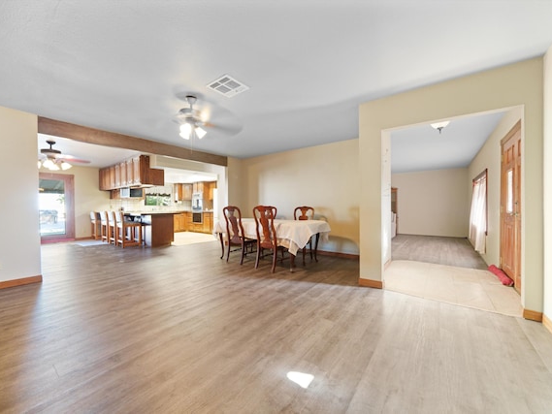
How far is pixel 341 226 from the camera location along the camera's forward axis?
5065mm

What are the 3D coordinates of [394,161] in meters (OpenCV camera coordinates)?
(3.34, -1.29, 6.74)

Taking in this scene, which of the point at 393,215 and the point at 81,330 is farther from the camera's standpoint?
the point at 393,215

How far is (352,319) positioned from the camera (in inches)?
86.2

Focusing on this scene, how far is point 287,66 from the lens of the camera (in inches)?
88.3

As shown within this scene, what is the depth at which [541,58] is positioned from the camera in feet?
7.07

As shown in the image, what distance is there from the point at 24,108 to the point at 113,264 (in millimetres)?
2694

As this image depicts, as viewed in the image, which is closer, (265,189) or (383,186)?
(383,186)

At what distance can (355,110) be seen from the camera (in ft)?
10.9

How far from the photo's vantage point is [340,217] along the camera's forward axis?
5099 mm

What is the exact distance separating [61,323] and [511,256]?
521 cm

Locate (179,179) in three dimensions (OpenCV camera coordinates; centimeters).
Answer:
(-375, -106, 897)

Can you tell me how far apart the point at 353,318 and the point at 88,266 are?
177 inches

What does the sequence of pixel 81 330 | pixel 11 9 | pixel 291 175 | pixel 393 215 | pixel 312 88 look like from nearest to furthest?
pixel 11 9 < pixel 81 330 < pixel 312 88 < pixel 291 175 < pixel 393 215

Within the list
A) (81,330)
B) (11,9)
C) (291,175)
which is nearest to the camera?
(11,9)

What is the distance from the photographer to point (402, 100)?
2.81 meters

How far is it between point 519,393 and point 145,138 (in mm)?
5577

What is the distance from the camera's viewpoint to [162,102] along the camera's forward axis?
2.92 meters

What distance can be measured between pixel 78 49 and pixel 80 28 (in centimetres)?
31

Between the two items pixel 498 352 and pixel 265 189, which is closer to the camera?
pixel 498 352

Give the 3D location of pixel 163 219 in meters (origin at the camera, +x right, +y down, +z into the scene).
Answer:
(-3.12, 0.35, 6.35)

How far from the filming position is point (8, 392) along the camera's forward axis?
1269 mm

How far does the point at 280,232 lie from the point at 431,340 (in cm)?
237
